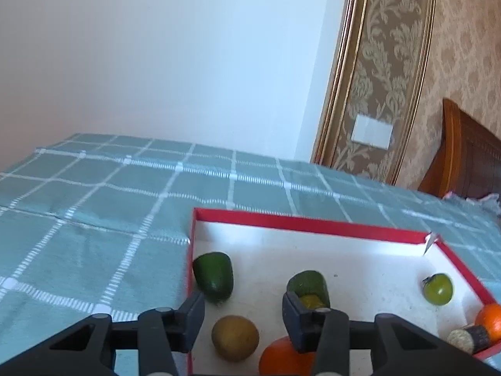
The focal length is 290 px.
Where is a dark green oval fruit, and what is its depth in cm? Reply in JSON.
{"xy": [212, 269], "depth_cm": 21.0}
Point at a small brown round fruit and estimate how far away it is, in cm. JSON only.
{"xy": [234, 333], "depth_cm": 16.4}
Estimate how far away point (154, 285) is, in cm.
22.1
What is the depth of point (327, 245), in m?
0.309
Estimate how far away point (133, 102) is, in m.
0.702
